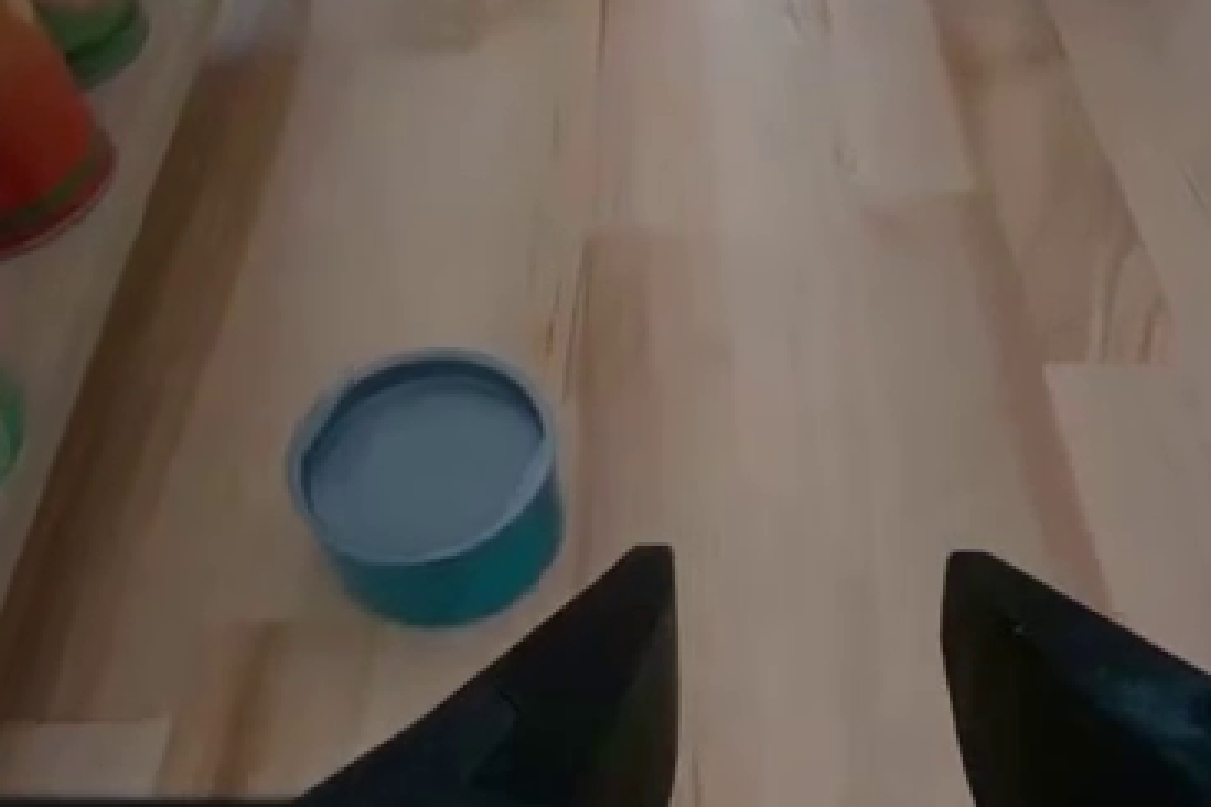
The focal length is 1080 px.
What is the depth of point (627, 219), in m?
0.36
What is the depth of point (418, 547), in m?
0.25
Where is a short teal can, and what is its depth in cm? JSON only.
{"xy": [428, 484], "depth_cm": 25.8}
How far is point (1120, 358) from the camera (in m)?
0.33
